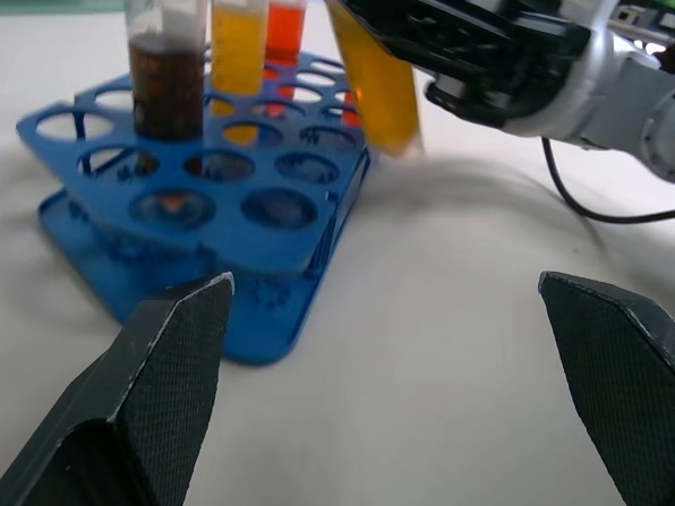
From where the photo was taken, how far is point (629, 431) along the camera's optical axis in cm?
7.1

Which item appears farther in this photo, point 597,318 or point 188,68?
point 188,68

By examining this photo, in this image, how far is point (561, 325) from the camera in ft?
0.30

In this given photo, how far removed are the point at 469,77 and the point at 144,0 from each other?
13.1 centimetres

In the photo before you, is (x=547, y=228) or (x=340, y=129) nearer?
(x=340, y=129)

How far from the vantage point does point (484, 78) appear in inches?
7.66

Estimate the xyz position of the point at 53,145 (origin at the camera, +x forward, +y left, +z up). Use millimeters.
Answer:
(172, 108, 41)

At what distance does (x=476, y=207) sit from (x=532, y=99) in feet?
0.32

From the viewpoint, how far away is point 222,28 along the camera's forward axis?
22.7 centimetres

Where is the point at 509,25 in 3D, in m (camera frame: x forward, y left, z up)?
(0.180, -0.070, 0.093)

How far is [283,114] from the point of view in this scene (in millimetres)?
239

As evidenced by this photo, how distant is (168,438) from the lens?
0.226 ft

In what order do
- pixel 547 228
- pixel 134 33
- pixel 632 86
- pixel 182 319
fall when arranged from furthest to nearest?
pixel 547 228 → pixel 632 86 → pixel 134 33 → pixel 182 319

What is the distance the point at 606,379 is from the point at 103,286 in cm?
16.5

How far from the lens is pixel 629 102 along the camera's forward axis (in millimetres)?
233

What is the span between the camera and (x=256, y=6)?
0.725 feet

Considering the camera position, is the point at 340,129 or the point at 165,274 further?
the point at 340,129

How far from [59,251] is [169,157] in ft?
0.21

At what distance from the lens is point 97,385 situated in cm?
6.1

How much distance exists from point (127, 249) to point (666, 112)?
272 millimetres

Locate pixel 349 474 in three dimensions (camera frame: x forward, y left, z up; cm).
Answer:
(14.1, -0.4, -6.9)

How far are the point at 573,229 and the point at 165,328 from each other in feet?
0.96

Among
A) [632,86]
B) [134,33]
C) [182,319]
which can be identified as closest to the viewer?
[182,319]
